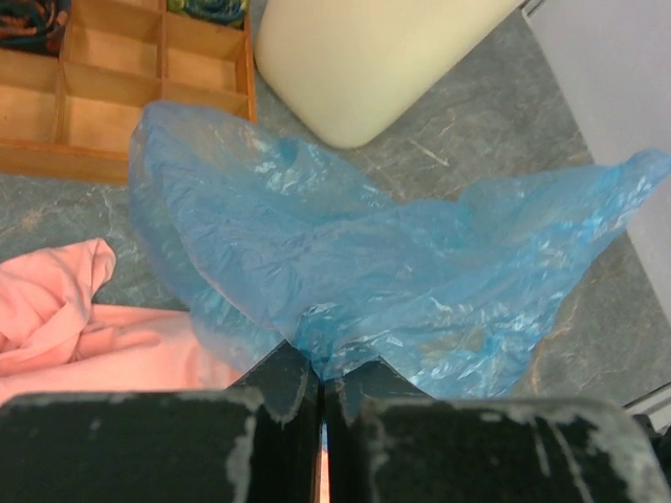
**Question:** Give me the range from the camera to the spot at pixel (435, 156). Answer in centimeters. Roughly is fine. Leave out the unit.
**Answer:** 61

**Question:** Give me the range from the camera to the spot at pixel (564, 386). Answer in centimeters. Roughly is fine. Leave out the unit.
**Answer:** 57

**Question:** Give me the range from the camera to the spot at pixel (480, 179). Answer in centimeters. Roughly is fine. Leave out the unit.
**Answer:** 64

